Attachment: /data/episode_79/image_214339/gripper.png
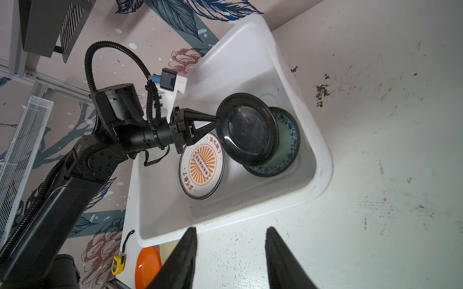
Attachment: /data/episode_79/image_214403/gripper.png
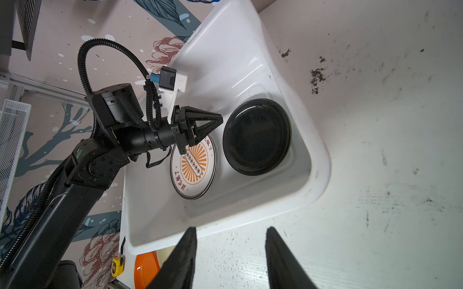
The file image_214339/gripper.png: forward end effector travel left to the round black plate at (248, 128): 25.3 centimetres.
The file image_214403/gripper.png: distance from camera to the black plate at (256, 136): 34.1 centimetres.
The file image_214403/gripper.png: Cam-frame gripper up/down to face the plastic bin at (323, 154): Up.
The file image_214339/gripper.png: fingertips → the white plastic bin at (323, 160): 13.5 centimetres.
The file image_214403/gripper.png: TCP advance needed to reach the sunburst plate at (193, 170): 29.7 centimetres.
